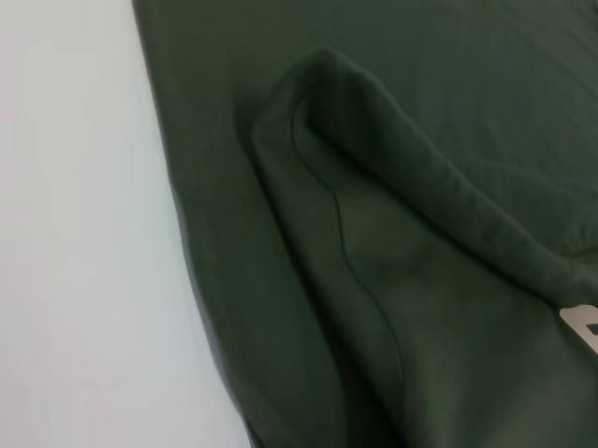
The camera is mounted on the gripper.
Prompt: Which object, the shirt near (x=420, y=235) or pixel (x=576, y=112), has more distance to the camera?
Response: pixel (x=576, y=112)

Prompt: How far away from the viewer does pixel (x=234, y=182) sit, in cm?
Response: 25.0 centimetres

Prompt: Tell me whether pixel (x=385, y=79) is closer to the camera than pixel (x=45, y=337).
Response: nope

Prompt: 90 centimetres: is pixel (x=392, y=31) farther than that from the camera?
Response: nope

Prompt: Please tell me the depth of pixel (x=42, y=403) as seen from the camera. (in cm)
Response: 17.1 centimetres

Prompt: Between pixel (x=45, y=337) and the shirt near (x=420, y=235), what's the distance, in cm?
Response: 18.2 centimetres

